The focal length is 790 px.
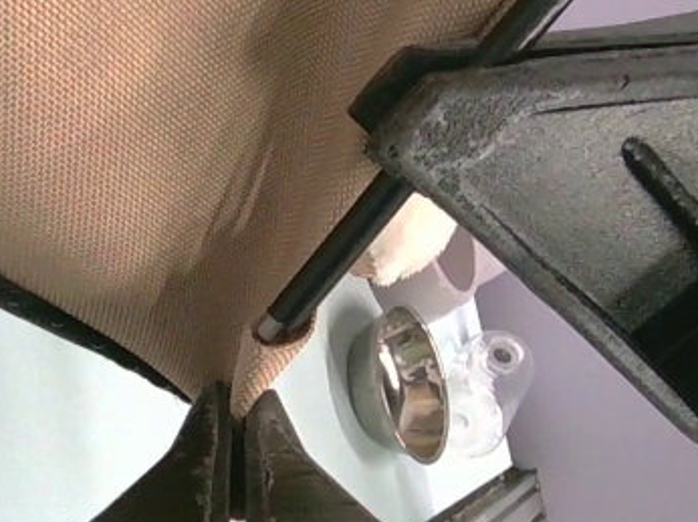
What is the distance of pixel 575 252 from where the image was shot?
127 mm

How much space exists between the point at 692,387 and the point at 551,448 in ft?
2.563

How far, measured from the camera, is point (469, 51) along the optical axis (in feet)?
0.381

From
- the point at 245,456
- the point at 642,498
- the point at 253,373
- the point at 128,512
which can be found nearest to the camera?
the point at 128,512

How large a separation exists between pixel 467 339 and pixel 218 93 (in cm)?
68.5

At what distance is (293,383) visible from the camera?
1.599 ft

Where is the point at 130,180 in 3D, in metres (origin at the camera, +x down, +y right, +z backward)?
(-0.015, -0.040, -0.141)

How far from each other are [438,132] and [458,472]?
63.7 cm

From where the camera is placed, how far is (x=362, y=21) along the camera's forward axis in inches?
5.12

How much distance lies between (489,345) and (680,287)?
663 millimetres

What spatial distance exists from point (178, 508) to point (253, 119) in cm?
7.9

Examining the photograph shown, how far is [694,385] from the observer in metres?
0.140

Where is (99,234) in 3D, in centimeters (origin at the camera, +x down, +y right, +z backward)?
(-0.5, -4.6, -14.3)

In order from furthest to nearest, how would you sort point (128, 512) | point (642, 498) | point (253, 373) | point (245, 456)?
point (642, 498) → point (253, 373) → point (245, 456) → point (128, 512)

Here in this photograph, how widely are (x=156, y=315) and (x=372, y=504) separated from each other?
0.427 meters

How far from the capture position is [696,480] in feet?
2.665

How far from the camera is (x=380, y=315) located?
59.3 cm

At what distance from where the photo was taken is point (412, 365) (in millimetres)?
621

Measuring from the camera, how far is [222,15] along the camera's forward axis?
5.32 inches

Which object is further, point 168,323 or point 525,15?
point 168,323

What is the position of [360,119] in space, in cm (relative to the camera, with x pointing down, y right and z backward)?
(-2.0, 0.1, -11.5)

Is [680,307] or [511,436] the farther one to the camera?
[511,436]
